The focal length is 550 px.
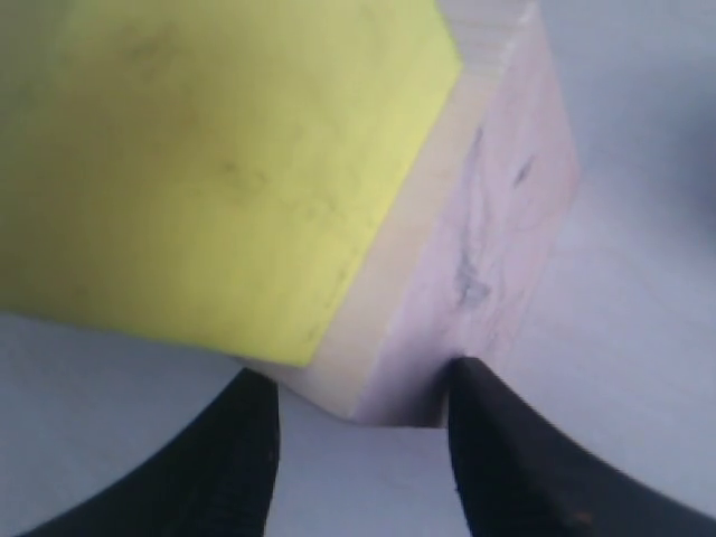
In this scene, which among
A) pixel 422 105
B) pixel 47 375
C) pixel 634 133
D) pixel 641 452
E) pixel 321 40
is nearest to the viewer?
pixel 321 40

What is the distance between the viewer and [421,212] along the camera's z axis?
0.283ft

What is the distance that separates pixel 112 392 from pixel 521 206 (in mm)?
183

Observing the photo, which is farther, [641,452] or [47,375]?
[47,375]

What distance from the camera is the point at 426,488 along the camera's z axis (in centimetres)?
15.7

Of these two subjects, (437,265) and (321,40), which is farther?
(437,265)

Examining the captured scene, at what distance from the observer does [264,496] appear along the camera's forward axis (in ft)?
0.34

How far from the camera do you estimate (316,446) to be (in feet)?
0.58

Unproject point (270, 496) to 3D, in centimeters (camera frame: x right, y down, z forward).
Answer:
(-1.7, 4.9, 11.0)

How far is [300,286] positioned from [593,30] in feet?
0.48

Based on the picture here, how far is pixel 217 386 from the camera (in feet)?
0.66

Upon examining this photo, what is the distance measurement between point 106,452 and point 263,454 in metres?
0.14

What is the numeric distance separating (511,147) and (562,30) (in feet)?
0.33

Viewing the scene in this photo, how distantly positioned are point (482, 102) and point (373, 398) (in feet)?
0.16

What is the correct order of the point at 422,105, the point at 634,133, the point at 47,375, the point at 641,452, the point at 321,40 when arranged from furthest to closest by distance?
the point at 47,375 → the point at 634,133 → the point at 641,452 → the point at 422,105 → the point at 321,40

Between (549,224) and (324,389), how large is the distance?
8.8cm

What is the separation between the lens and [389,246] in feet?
0.28

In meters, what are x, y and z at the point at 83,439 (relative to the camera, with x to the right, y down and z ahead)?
(-0.110, 0.077, 0.224)

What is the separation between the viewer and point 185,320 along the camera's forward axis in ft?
0.20

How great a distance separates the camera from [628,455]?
5.41 inches

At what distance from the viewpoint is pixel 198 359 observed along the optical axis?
0.684 ft

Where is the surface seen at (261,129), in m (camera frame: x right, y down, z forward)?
(-0.010, -0.013, 0.060)

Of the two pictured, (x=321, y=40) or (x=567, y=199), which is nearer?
(x=321, y=40)
